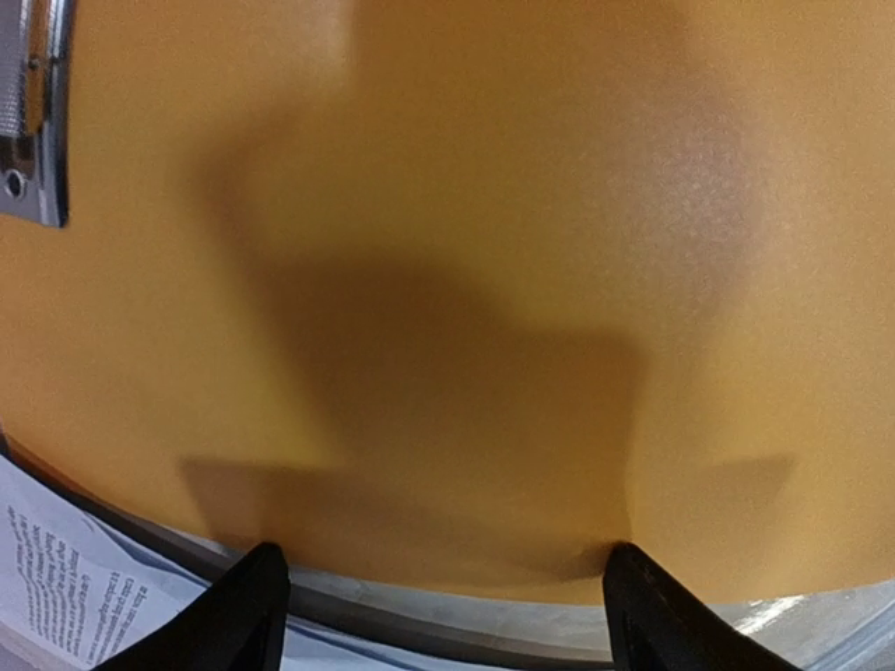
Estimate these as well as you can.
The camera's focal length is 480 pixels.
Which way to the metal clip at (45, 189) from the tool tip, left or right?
Hmm, left.
